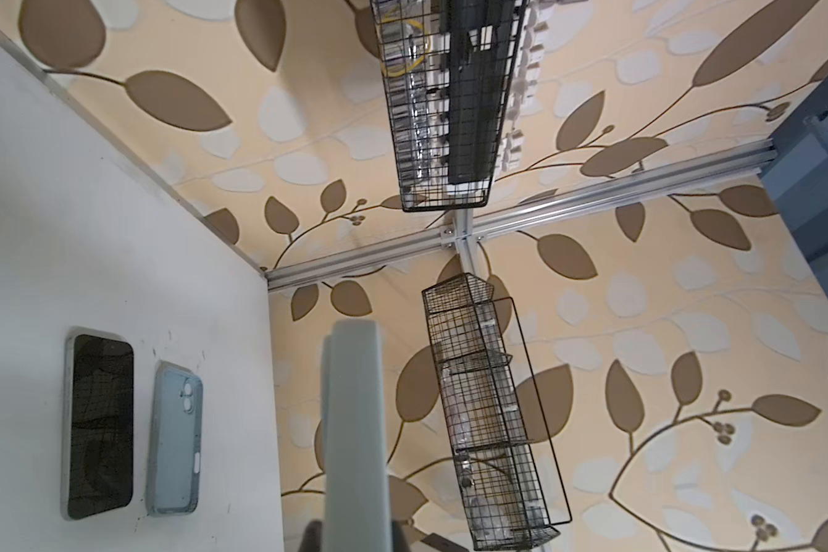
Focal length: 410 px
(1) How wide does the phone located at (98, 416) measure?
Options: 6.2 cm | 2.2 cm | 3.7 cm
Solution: 6.2 cm
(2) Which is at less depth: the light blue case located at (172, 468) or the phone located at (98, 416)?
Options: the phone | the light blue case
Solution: the phone
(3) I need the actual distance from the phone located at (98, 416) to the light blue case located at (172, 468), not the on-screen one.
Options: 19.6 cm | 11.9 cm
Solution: 11.9 cm
